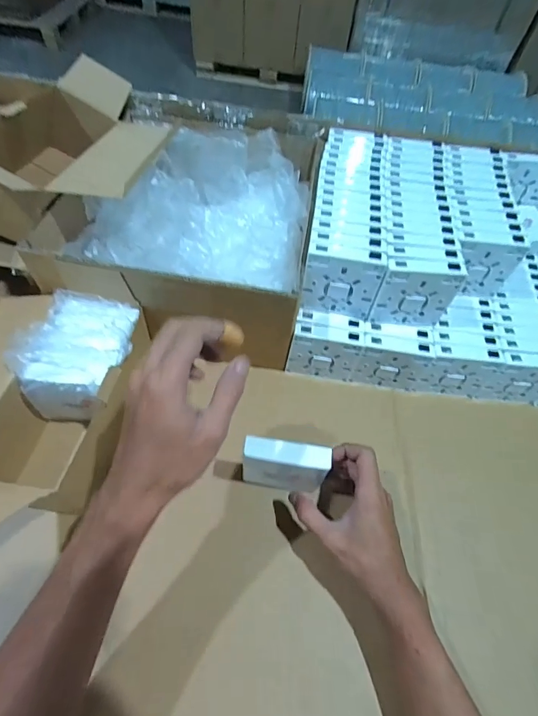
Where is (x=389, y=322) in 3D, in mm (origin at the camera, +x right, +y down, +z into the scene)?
(150, -44, 477)

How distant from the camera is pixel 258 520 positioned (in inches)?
16.35

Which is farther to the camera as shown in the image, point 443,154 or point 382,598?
point 443,154

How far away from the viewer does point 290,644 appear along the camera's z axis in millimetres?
359

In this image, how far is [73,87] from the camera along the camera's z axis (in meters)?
0.524

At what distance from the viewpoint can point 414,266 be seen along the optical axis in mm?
414

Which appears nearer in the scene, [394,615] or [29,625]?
[29,625]

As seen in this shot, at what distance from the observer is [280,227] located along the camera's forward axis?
506 millimetres

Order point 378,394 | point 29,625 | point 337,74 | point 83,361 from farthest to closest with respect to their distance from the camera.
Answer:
point 337,74 > point 378,394 > point 83,361 > point 29,625

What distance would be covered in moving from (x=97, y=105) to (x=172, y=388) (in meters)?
0.500

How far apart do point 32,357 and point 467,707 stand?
475mm

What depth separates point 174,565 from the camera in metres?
0.385

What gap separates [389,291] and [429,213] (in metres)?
0.124

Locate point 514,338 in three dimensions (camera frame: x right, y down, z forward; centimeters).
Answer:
(30.9, -2.5, 48.3)

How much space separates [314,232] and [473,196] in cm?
23.1

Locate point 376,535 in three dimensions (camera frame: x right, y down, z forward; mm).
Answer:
(96, 160, 344)

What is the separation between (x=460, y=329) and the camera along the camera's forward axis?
19.13 inches

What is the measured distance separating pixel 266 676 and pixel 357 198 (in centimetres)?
51.4

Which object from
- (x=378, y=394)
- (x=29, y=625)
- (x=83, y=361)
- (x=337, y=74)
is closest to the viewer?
(x=29, y=625)

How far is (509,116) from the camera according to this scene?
82.38 inches

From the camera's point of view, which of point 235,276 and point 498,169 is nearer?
point 235,276

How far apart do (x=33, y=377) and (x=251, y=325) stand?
0.228m

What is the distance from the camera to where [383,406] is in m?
0.511
